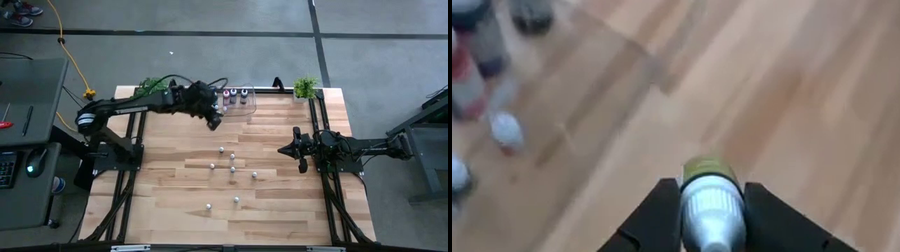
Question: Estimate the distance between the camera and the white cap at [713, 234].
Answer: Approximately 0.087 m

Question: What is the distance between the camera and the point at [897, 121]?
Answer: Approximately 0.393 m

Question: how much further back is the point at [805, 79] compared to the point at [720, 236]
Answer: Approximately 0.303 m

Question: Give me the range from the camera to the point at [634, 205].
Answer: Approximately 0.315 m

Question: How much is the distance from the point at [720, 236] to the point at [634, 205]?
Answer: Approximately 0.235 m

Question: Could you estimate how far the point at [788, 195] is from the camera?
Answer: Approximately 0.343 m

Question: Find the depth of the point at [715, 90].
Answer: Approximately 0.365 m

